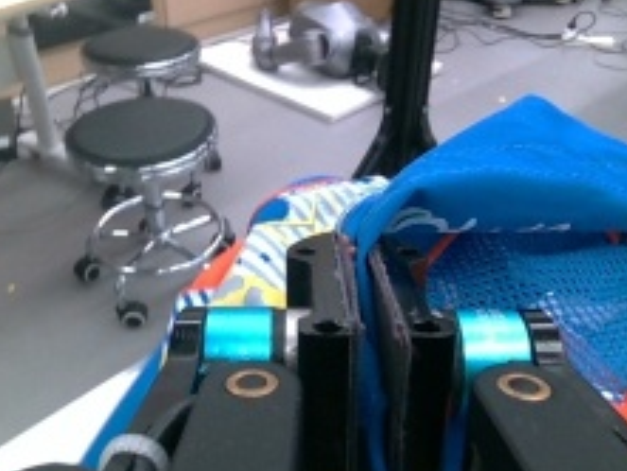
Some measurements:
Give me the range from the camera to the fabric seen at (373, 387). I'd estimate 0.09 m.
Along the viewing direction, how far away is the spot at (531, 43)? The camera is 2.94 m from the spot at (531, 43).
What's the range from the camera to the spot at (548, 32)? The spot at (548, 32) sits about 3.08 m away.
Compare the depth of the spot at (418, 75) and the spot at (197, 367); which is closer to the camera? It looks like the spot at (197, 367) is nearer.
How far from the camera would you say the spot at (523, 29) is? It's about 3.11 m away.
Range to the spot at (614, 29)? The spot at (614, 29) sits about 3.10 m away.
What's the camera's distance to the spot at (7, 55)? 1.73 m.
